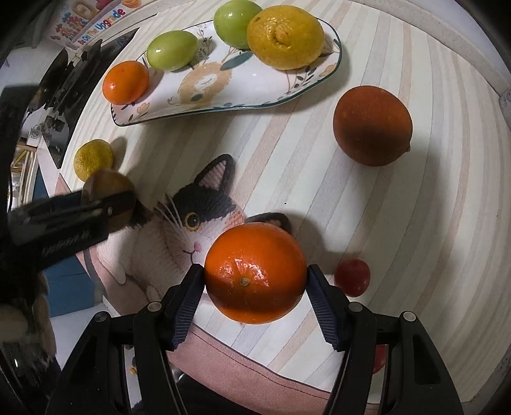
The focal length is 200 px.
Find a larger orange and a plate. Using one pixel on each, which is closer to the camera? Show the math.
Larger orange: at (254, 267), depth ≈ 9.2 cm
Plate: at (224, 78), depth ≈ 15.7 cm
Compare the depths: 9.2 < 15.7
Answer: larger orange
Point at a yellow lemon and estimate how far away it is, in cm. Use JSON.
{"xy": [95, 156], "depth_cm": 16.4}
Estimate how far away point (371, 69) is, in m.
0.13
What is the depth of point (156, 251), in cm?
17.5
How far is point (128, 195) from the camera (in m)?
0.15
